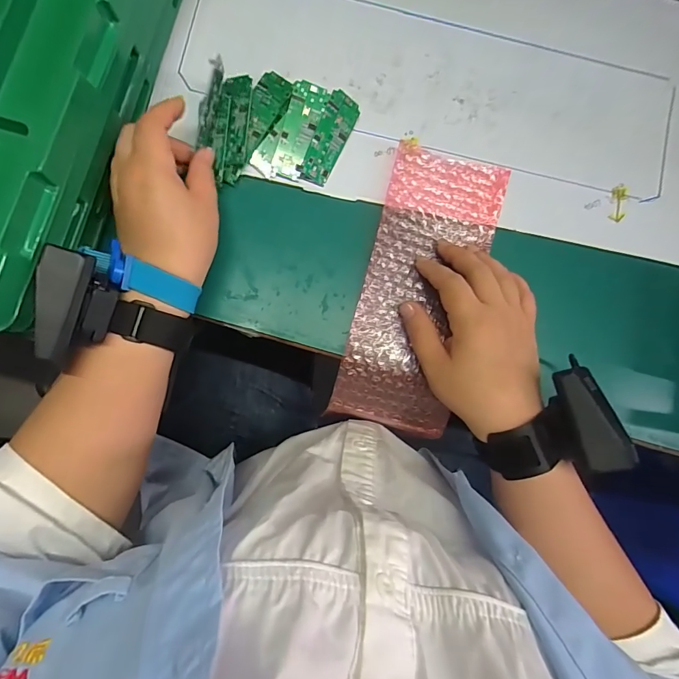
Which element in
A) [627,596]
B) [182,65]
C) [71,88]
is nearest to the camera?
[71,88]

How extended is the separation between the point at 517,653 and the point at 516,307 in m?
0.21

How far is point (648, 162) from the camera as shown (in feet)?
1.22

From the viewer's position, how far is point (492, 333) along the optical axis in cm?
29.2

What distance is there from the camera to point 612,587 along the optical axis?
0.958ft

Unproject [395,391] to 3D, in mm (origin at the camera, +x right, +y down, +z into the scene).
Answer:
(45, 42, 339)

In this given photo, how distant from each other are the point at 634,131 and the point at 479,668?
434mm

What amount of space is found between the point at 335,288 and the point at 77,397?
0.20 meters

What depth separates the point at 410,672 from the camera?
0.553ft

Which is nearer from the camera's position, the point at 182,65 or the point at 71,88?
the point at 71,88

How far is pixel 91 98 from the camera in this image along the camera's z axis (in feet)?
0.87

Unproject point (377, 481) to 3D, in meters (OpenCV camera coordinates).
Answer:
(0.027, 0.101, 0.297)

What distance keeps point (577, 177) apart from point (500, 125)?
8.2 cm

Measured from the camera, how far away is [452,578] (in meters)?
0.20

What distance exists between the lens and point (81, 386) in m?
0.27

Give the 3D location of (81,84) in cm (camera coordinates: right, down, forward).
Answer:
(-15.7, -15.5, 25.4)

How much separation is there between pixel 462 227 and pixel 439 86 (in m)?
0.13

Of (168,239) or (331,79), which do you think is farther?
(331,79)

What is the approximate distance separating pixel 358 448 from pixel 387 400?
0.05 metres

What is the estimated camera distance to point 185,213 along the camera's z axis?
276 millimetres

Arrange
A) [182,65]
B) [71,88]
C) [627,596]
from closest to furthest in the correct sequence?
[71,88] < [627,596] < [182,65]

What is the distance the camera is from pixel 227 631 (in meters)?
0.16

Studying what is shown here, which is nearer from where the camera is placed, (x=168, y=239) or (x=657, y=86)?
(x=168, y=239)
